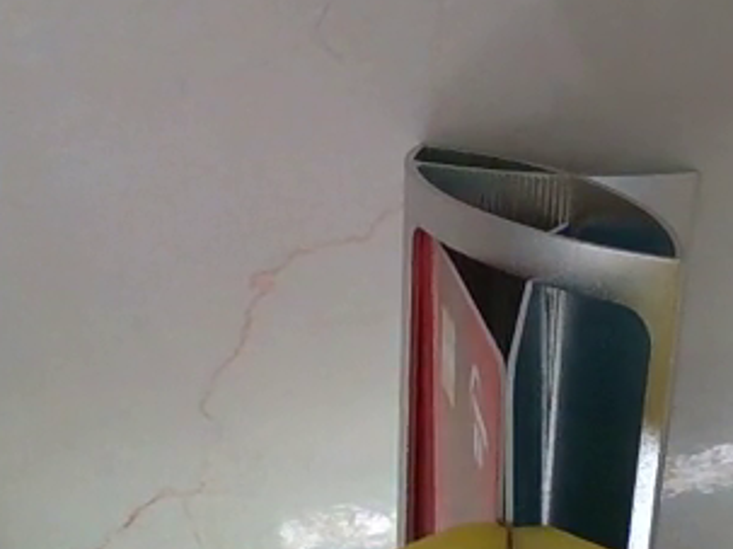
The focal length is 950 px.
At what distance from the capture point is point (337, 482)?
17.5cm

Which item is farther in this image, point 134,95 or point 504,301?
point 134,95

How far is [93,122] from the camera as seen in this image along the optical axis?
0.168 meters

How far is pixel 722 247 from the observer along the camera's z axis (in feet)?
0.455

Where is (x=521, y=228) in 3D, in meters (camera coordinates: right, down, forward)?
(0.019, -0.006, 0.114)

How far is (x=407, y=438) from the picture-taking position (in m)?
0.151

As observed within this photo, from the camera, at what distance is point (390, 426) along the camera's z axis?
0.551ft

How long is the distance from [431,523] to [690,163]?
0.211 ft

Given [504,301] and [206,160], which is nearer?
[504,301]

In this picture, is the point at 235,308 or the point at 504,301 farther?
the point at 235,308

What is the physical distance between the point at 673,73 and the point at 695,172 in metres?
0.015

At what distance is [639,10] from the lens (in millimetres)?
132

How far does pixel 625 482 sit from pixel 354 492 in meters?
0.073

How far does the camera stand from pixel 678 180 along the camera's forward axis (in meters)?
0.138

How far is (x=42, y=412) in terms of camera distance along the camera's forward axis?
0.631 ft

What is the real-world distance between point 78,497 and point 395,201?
0.092 m

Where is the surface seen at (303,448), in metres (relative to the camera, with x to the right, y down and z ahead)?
(-0.011, 0.031, 0.175)

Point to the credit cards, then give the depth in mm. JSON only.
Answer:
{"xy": [579, 356], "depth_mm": 109}
